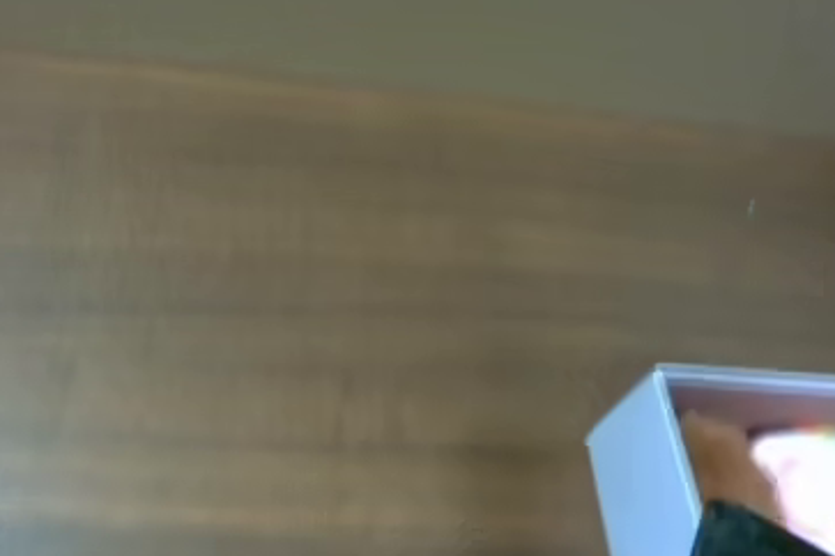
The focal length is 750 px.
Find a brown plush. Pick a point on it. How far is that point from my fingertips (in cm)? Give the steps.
Where the fingertips would meet: at (329, 537), depth ≈ 9.5 cm
Brown plush: at (732, 481), depth ≈ 37.0 cm
Forward = object depth − fingertip depth = 37.0 − 9.5 = 27.5 cm
Right of the fingertips ≈ 19.8 cm
Down from the fingertips ≈ 7.0 cm
Straight-line distance = √(forward² + right² + down²) = √(27.5² + 19.8² + 7.0²) = 34.6 cm
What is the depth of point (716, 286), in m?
0.565
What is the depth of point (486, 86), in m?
0.649
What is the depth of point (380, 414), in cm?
46.2
